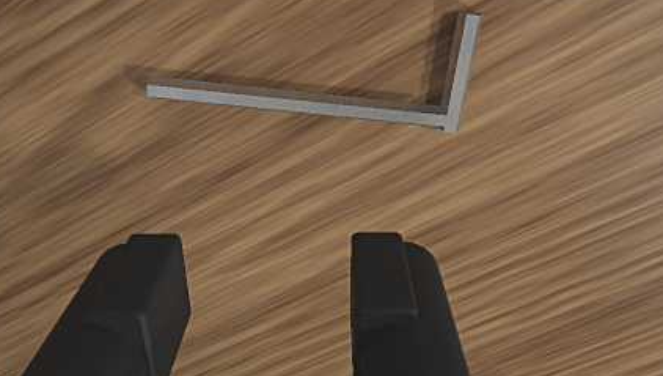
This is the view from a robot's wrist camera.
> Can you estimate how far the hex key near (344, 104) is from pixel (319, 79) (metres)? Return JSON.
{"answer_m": 0.011}
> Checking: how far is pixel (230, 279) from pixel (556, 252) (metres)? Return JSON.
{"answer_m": 0.108}
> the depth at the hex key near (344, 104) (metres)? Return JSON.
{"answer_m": 0.143}
